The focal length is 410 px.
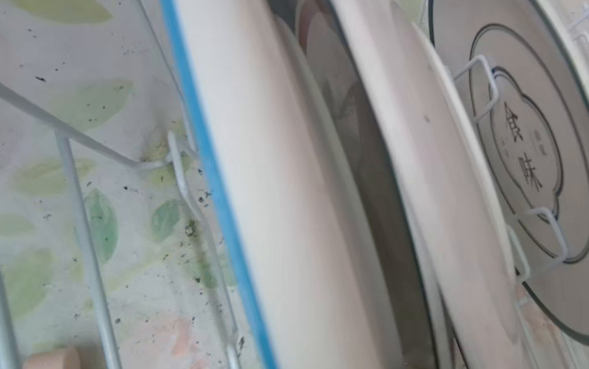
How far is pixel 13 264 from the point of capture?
9.62 inches

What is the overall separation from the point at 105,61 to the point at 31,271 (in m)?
0.114

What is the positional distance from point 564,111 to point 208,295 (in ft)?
0.651

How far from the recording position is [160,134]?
266 millimetres

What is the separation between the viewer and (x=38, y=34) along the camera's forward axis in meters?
0.278

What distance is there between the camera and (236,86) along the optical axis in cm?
6.6

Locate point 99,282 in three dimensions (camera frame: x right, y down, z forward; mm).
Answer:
(-93, 46, 238)

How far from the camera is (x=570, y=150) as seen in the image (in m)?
0.139

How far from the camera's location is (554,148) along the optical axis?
14.9cm

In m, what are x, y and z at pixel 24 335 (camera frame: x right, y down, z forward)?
(-0.124, 0.068, 0.236)

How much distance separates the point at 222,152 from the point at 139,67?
0.236 m

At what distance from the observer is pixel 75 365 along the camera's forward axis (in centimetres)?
22.6

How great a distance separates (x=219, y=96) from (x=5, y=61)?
256 millimetres

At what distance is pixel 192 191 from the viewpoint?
259 millimetres

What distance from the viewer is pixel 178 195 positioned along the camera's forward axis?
25.8cm

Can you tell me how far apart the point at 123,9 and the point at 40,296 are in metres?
0.160

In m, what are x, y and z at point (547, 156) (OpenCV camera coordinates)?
(0.107, -0.011, 0.155)
